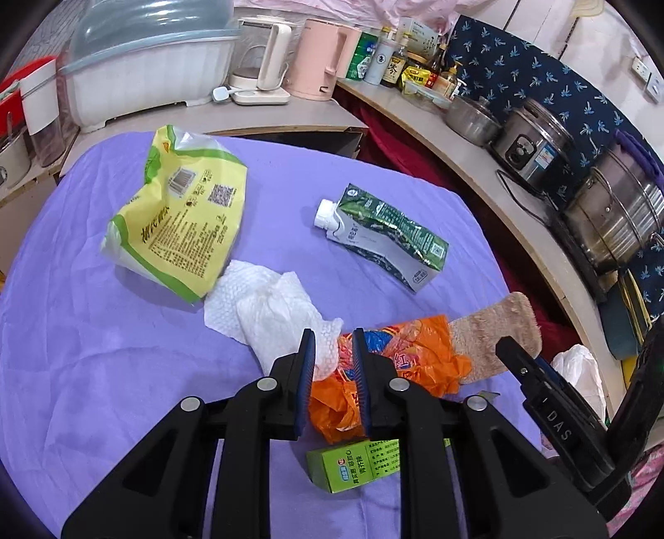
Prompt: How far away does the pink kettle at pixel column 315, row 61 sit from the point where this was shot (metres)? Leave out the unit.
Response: 0.499

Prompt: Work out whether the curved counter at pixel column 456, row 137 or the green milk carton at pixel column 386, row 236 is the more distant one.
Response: curved counter

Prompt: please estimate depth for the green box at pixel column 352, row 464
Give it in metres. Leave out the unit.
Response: 0.115

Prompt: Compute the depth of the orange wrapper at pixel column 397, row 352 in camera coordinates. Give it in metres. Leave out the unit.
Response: 0.201

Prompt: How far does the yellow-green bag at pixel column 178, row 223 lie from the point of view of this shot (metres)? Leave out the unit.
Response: 0.170

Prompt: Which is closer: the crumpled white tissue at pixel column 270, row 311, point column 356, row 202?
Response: crumpled white tissue at pixel column 270, row 311

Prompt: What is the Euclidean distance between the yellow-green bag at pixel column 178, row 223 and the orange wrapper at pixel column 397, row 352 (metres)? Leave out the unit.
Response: 0.206

